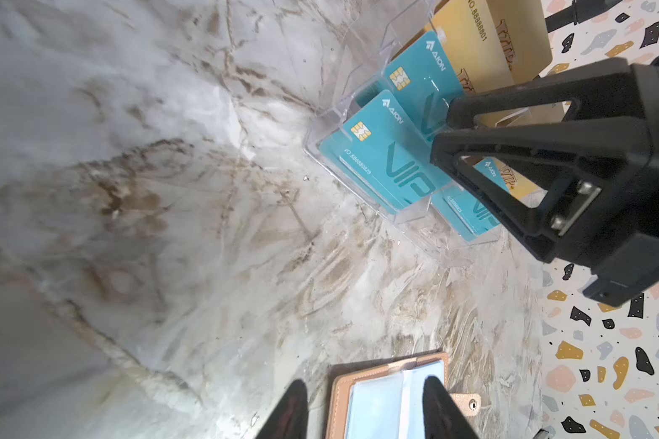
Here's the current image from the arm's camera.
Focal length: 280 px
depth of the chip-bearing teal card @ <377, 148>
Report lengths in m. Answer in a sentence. The distance between the lens and the chip-bearing teal card @ <377, 148> is 0.181 m.
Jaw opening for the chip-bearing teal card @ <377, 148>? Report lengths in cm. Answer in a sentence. A grasp on the chip-bearing teal card @ <377, 148> requires a jaw opening of about 5.2 cm.
